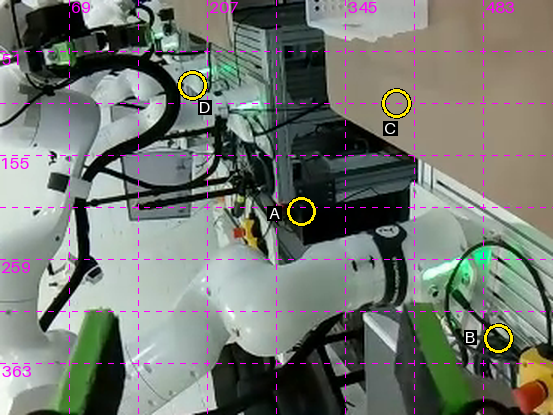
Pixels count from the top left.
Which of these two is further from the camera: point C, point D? Point D.
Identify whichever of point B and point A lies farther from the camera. Point A.
